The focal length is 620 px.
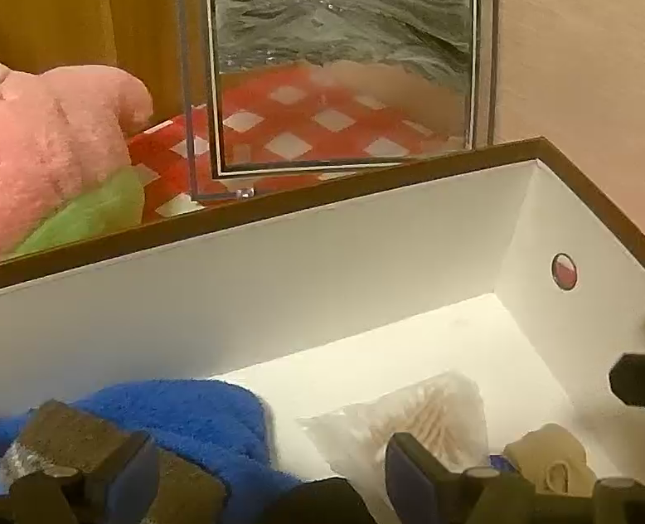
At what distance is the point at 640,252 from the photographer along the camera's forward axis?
26.3 centimetres

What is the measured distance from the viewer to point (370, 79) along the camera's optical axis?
0.41 metres

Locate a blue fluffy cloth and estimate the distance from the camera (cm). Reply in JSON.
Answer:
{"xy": [199, 423], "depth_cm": 26.5}

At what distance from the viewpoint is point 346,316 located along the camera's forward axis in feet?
1.11

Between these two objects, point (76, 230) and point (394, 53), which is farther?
point (394, 53)

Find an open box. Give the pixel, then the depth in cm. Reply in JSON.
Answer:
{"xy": [206, 308], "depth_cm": 28.9}

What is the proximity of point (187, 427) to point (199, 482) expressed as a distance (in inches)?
1.42

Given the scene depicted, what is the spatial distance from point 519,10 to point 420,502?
0.41 m

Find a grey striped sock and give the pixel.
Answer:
[157, 515]

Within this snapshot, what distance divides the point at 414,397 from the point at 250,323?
0.10 meters

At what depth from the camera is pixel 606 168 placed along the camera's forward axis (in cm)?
43.4

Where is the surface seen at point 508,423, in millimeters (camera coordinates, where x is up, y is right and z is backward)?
(-87, 104, -323)

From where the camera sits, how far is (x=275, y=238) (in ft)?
0.91

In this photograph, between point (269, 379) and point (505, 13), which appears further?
point (505, 13)

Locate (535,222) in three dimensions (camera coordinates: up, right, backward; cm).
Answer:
(2.3, 11.8, -32.9)

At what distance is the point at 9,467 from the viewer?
0.21 m

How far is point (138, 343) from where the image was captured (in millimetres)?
287

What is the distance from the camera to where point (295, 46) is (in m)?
0.39

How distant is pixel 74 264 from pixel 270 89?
210 millimetres

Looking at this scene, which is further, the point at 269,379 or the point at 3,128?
the point at 269,379
